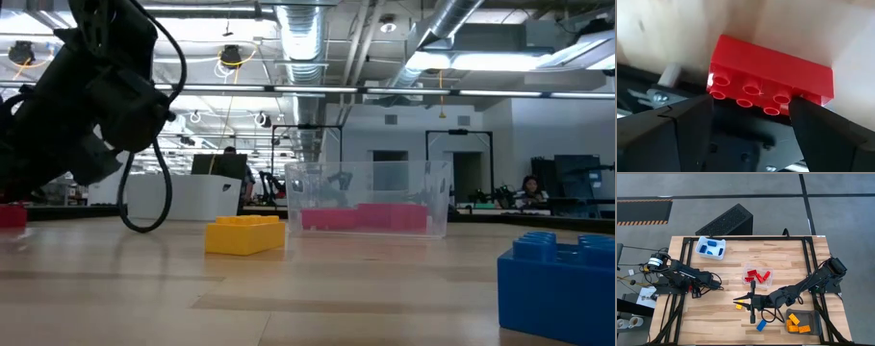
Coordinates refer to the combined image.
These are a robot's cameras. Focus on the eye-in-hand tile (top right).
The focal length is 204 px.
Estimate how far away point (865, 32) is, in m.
0.08
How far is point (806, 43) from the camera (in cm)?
9.5
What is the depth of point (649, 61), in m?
0.14
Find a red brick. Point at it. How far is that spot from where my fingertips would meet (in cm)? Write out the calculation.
Where the fingertips would meet: at (751, 104), depth ≈ 11.0 cm
Red brick: at (771, 81), depth ≈ 9.6 cm
Ahead = object depth - fingertip depth = 9.6 - 11.0 = -1.4 cm
Right of the fingertips ≈ 0.8 cm
Down from the fingertips ≈ -1.3 cm
Total distance = √(ahead² + right² + down²) = √((-1.4)² + 0.8² + (-1.3)²) = 2.1 cm
